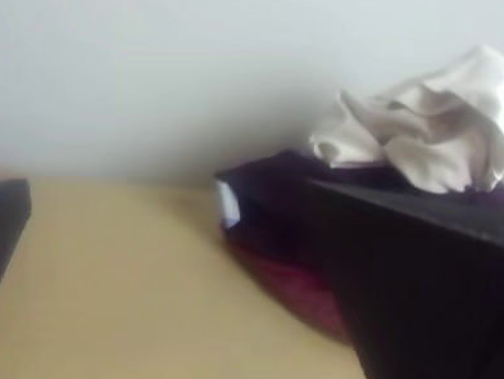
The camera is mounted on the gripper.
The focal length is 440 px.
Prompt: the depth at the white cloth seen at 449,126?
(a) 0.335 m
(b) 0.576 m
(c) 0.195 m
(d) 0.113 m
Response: (a) 0.335 m

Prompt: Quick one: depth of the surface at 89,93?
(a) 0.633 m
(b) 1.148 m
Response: (a) 0.633 m

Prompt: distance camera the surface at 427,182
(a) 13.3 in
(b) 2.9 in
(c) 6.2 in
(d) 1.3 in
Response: (a) 13.3 in

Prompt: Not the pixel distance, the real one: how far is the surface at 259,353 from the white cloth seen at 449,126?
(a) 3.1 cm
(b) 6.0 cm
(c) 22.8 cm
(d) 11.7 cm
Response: (c) 22.8 cm

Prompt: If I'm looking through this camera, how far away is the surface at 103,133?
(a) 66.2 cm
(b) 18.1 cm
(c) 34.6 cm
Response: (a) 66.2 cm

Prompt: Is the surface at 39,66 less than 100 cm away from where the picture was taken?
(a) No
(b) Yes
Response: (b) Yes

